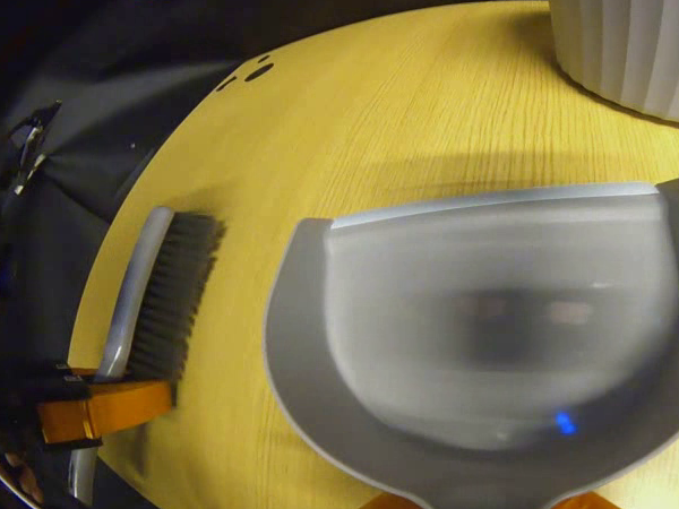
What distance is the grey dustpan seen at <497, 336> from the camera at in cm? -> roughly 14.7 cm
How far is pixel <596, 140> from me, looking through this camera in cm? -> roughly 18.8 cm
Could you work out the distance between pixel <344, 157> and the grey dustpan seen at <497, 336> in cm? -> roughly 20.1 cm
